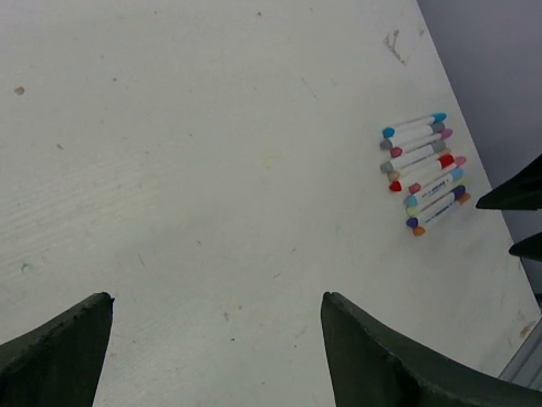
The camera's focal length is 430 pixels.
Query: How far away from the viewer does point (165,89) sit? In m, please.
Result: 0.367
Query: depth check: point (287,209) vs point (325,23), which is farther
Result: point (325,23)
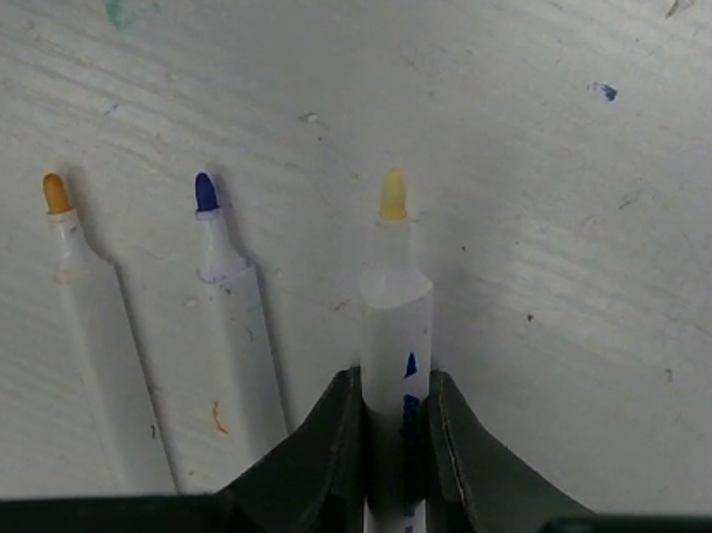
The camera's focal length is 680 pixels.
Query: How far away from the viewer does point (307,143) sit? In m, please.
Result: 0.133
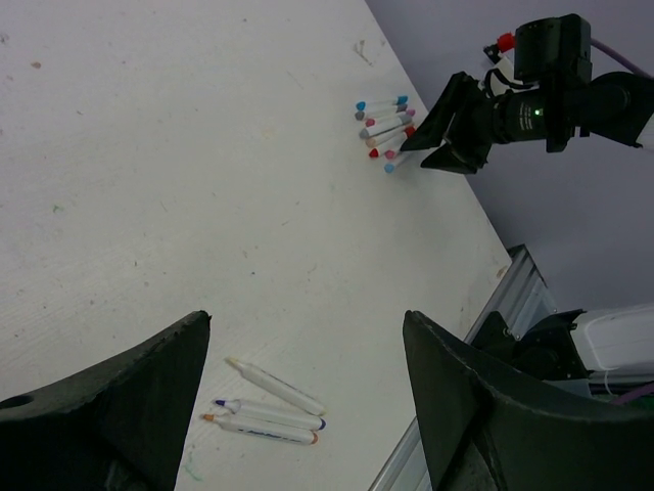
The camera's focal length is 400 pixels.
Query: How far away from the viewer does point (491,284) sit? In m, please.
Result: 0.661
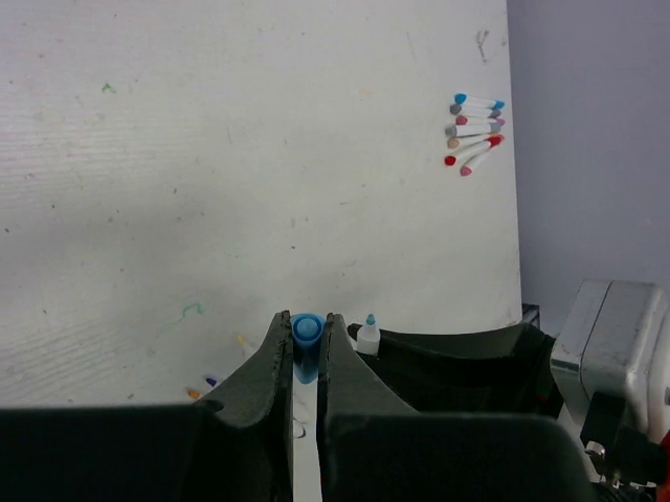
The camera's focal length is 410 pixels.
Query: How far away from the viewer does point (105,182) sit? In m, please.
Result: 0.238
